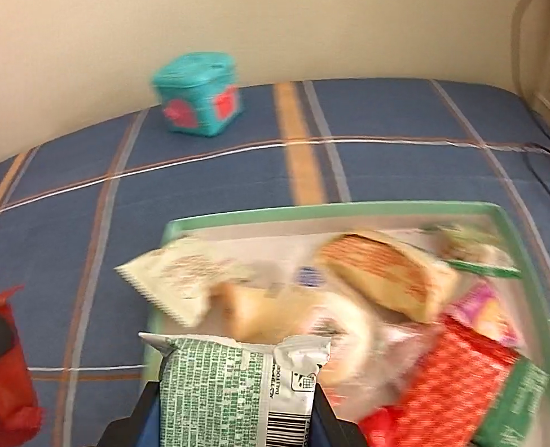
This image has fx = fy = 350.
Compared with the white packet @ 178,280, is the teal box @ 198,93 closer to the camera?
no

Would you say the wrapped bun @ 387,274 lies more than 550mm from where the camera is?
no

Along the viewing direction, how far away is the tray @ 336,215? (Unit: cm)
That's 28.1cm.

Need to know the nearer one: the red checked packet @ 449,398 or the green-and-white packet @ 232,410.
The green-and-white packet is the nearer one.

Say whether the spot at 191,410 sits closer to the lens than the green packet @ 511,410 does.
yes

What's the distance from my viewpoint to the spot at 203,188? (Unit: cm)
33.8cm or so.

